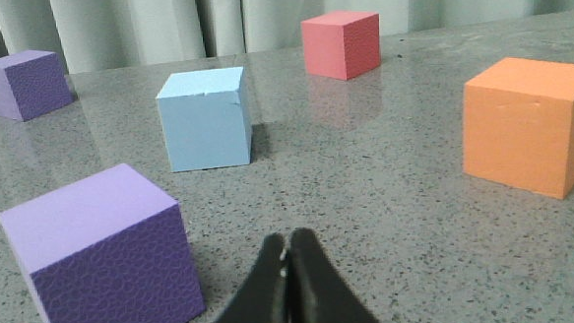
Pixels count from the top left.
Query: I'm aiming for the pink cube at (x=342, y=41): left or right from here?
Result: Right.
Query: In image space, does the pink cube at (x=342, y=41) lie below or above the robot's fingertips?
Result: Above.
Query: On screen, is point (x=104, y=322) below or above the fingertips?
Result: Below.
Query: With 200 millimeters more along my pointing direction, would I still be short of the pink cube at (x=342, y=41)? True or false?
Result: True.
